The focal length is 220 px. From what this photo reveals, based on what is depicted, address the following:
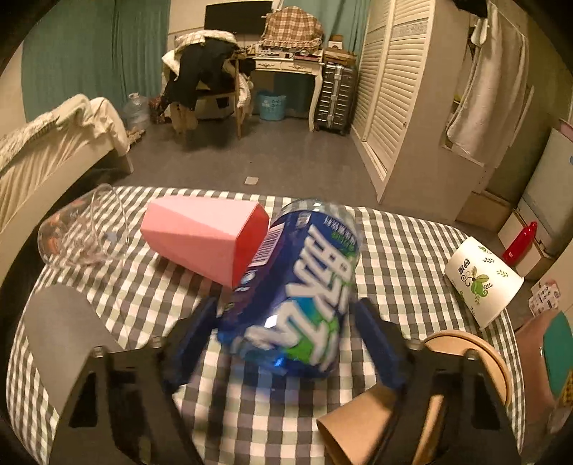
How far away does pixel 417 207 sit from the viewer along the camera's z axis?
1.16m

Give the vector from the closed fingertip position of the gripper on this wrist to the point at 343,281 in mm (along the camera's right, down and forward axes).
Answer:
(29, -14, -16)

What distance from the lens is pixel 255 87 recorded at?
6.517 feet

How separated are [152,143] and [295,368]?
7.056 feet

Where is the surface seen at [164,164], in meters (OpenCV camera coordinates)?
(-0.860, -0.538, 1.326)

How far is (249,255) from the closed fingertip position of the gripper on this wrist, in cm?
4.1

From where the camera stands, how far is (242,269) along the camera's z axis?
0.14 metres

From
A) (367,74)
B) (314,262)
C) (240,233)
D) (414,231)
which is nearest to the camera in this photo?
(314,262)

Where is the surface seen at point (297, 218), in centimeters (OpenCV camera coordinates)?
(0.6, -1.3, 13.0)

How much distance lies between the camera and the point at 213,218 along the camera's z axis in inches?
5.49

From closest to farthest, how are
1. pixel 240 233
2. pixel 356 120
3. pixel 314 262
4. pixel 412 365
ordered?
pixel 412 365
pixel 314 262
pixel 240 233
pixel 356 120

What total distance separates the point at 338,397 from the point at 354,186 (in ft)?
4.38

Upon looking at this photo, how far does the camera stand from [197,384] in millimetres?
115

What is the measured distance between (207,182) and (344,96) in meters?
1.48

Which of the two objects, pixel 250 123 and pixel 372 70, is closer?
pixel 372 70

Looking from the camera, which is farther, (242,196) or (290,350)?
(242,196)

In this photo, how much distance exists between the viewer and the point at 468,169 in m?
0.91

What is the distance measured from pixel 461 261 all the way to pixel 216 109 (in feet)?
7.46

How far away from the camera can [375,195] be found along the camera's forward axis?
1281 millimetres

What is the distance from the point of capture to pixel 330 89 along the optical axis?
1654mm

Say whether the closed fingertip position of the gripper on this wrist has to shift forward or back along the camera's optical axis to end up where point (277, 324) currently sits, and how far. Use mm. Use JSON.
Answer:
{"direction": "back", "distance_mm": 42}

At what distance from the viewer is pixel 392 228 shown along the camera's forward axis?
0.24 meters

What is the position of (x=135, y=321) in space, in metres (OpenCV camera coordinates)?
(-0.120, 0.065, 0.137)

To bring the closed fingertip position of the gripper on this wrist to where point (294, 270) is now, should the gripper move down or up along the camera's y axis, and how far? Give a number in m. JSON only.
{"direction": "up", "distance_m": 0.022}

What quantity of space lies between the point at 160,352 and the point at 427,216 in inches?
57.63

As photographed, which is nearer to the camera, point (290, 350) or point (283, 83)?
point (290, 350)

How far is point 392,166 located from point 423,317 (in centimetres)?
105.6
